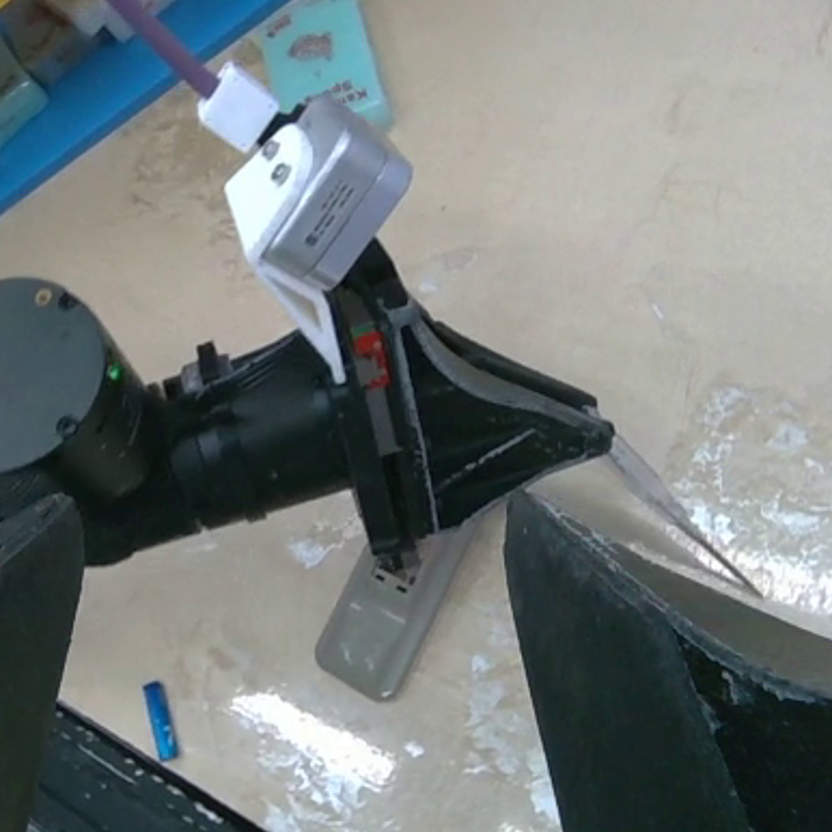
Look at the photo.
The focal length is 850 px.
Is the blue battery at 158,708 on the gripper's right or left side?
Left.

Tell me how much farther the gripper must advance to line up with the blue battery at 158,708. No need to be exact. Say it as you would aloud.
Nine centimetres.

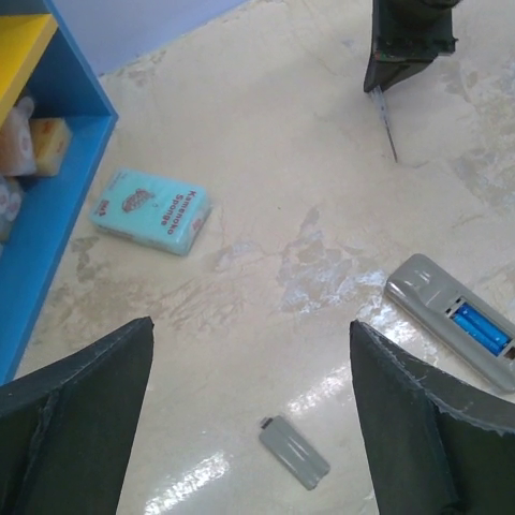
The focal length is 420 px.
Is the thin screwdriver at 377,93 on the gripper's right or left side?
Right.

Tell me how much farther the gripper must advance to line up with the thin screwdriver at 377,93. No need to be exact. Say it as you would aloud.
Forty centimetres.

